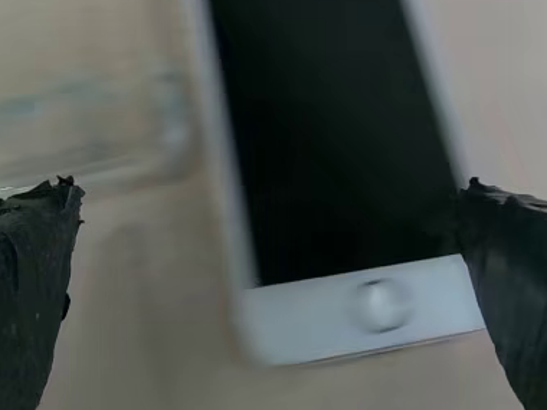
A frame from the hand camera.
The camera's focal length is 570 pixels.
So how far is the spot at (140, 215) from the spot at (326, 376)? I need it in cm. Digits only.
4.7
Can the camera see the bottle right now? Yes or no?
no
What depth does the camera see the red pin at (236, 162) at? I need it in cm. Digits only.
can't see any red pin
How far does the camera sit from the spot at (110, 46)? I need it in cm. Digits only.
12.2
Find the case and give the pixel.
(25, 33)
